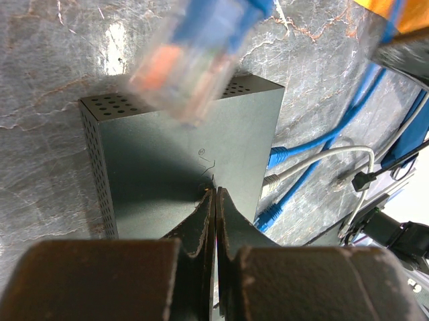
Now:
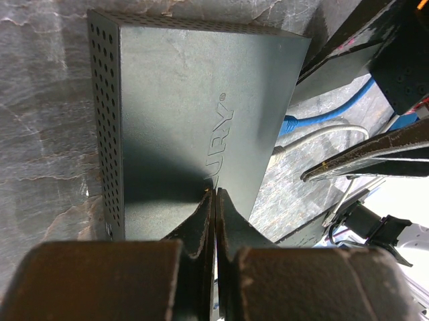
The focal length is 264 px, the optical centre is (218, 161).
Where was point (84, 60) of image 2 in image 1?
[67, 141]
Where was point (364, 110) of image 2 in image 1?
[366, 123]
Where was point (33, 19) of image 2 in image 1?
[21, 122]
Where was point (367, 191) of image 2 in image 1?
[387, 196]
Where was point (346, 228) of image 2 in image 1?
[364, 235]
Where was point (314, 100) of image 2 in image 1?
[305, 126]
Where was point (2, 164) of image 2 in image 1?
[7, 232]
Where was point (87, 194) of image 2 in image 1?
hidden
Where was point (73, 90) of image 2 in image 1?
[60, 166]
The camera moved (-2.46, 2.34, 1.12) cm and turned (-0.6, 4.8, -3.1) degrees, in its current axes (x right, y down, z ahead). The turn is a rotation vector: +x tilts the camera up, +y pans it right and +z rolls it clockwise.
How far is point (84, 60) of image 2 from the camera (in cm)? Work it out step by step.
Same point in image 1: (67, 141)
Lens distortion: small
Without the rotation = (67, 141) rotated by (0.6, -4.8, 3.1) degrees = (37, 128)
Parallax in y = 128 − 60 = 68 px
Pixels from centre = 128 − 161 = -33 px
Depth = (focal length × move down − pixels from centre × move ahead) ÷ parallax = (264 × 2.34 − (-33) × 1.12) ÷ 68 = (617.76 − (-36.96)) ÷ 68 = 654.72 ÷ 68 = 9.6 cm
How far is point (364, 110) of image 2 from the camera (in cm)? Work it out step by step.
Same point in image 1: (366, 123)
Lens distortion: small
Without the rotation = (366, 123) rotated by (0.6, -4.8, 3.1) degrees = (340, 129)
Parallax in x = 340 − 364 = -24 px
Pixels from centre = 340 − 218 = 122 px
Depth = (focal length × move right − pixels from centre × move ahead) ÷ parallax = (264 × (-2.46) − 122 × 1.12) ÷ (-24) = (-649.44 − 136.64) ÷ (-24) = -786.08 ÷ (-24) = 32.8 cm
